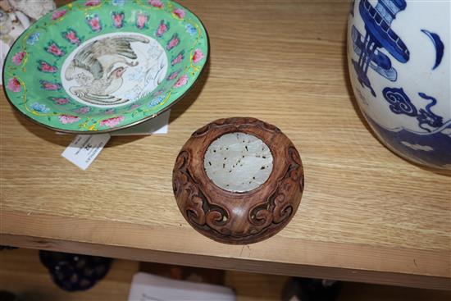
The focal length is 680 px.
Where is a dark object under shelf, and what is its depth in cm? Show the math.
Location: (75, 269)
Opposite edges: (41, 262), (106, 273)
Size in pixels = sqrt((106 - 41)^2 + (273 - 262)^2) = 66 px
Real size ≈ 8.1 cm
Depth = focal length * real size / size in pixels = 680 * 8.1 / 66 = 83.5 cm
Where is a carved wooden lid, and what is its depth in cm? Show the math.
Location: (238, 180)
Opposite edges: (174, 181), (302, 180)
Size in pixels = sqrt((302 - 174)^2 + (181 - 180)^2) = 128 px
Real size ≈ 10.9 cm
Depth = focal length * real size / size in pixels = 680 * 10.9 / 128 = 57.9 cm
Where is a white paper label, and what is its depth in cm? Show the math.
Location: (85, 149)
Opposite edges: (67, 159), (109, 134)
Size in pixels = sqrt((109 - 67)^2 + (159 - 134)^2) = 49 px
Real size ≈ 4.7 cm
Depth = focal length * real size / size in pixels = 680 * 4.7 / 49 = 65.2 cm
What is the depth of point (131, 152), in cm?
64.9
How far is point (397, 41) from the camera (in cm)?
50.7
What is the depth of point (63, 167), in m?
0.646
